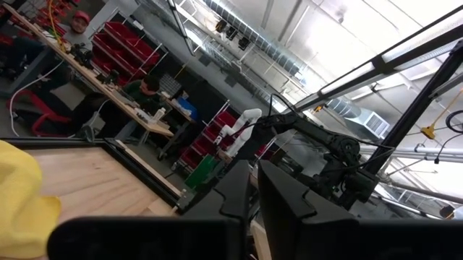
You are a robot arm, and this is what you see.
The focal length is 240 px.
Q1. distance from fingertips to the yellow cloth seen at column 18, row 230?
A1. 32.8 cm.

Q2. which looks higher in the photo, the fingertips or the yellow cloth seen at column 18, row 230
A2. The fingertips.

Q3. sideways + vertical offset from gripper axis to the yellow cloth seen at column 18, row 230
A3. 26.5 cm to the left; 14.9 cm down.

